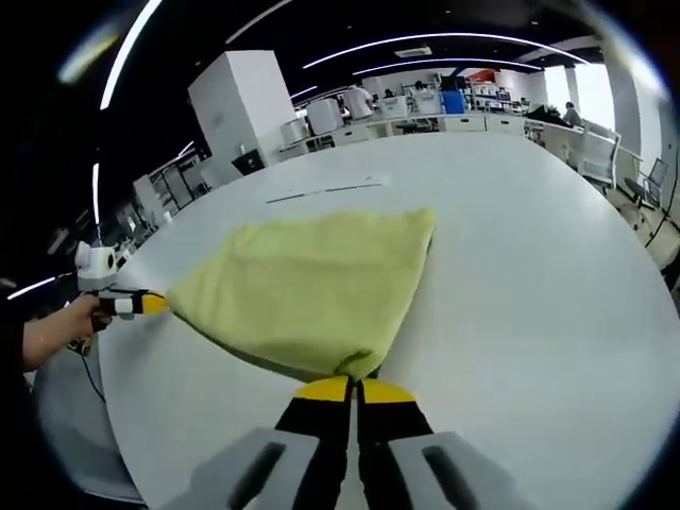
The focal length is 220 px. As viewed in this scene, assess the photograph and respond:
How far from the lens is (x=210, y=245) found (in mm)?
407

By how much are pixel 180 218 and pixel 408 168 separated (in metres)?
1.30

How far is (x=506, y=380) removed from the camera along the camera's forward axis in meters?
0.10

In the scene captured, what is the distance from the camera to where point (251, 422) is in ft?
0.39

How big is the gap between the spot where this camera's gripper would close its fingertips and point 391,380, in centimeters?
1.8

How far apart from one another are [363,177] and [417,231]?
26.5 centimetres

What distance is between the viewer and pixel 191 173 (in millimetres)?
4320

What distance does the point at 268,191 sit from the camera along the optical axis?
600 millimetres

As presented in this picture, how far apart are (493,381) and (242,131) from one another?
2.96 meters

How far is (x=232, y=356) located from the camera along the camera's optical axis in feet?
0.55

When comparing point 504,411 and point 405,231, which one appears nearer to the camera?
point 504,411

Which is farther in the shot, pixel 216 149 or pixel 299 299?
pixel 216 149

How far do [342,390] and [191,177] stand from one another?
649.4cm

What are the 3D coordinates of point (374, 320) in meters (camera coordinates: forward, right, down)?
(0.147, 0.016, 0.032)

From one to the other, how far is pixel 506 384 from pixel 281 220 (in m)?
0.37

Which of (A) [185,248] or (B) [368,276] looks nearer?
(B) [368,276]

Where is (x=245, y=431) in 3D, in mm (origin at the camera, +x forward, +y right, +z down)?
(113, -72, 111)

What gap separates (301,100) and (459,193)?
6.69 m

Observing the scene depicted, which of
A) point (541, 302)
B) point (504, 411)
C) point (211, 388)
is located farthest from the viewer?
point (211, 388)

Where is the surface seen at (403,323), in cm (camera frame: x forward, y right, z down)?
(15.3, 3.8, 3.7)

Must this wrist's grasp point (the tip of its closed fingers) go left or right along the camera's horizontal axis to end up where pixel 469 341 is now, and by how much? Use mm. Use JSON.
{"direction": "right", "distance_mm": 67}

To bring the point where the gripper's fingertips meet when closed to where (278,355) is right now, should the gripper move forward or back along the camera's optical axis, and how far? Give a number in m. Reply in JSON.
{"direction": "forward", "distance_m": 0.020}

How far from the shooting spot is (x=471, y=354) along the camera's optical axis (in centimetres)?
12.1

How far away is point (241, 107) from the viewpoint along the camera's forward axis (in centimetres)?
184.1

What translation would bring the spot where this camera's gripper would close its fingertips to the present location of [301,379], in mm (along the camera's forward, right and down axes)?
(8, -44, 17)

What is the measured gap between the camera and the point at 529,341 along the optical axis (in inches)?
4.29

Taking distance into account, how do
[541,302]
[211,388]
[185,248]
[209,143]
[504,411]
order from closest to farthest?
[504,411], [541,302], [211,388], [185,248], [209,143]
